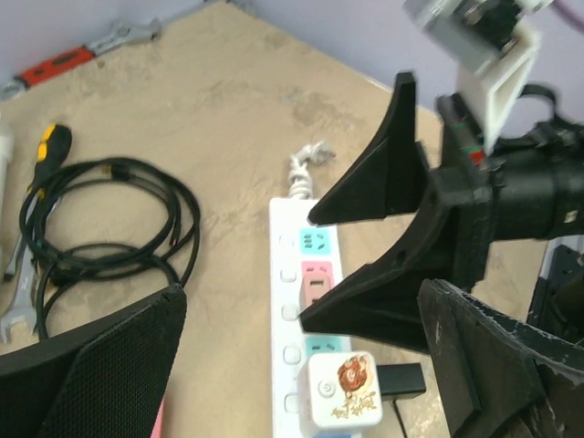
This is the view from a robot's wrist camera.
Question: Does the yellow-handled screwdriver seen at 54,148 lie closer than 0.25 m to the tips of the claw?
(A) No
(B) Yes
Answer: (A)

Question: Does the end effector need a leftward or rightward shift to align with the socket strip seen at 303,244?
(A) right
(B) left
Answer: (B)

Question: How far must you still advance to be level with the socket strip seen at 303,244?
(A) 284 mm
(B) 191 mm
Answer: (B)

